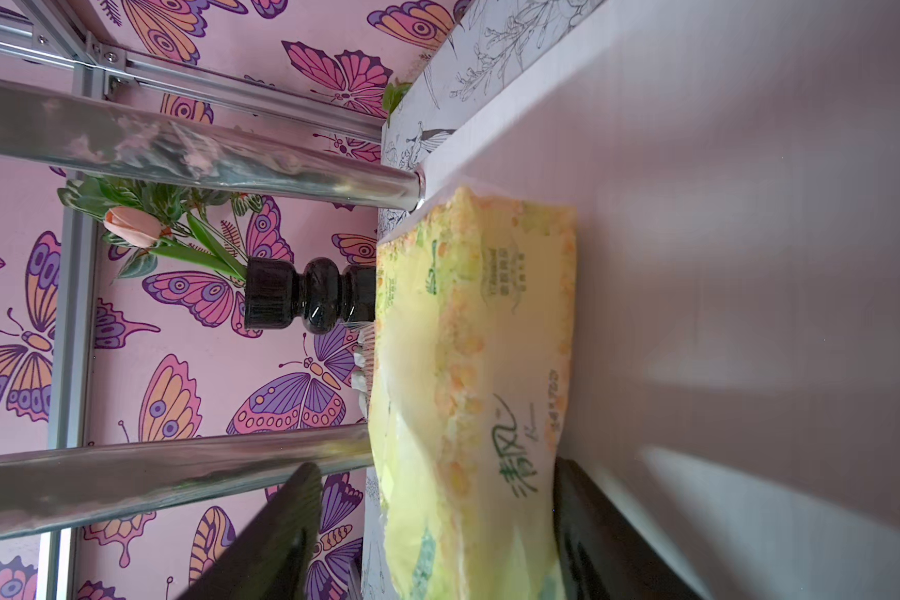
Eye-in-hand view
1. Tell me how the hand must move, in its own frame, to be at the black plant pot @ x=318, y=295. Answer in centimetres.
left: 16.4, down: 13.6 and forward: 35.5
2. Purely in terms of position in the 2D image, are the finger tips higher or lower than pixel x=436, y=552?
higher
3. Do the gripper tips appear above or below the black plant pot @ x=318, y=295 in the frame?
below
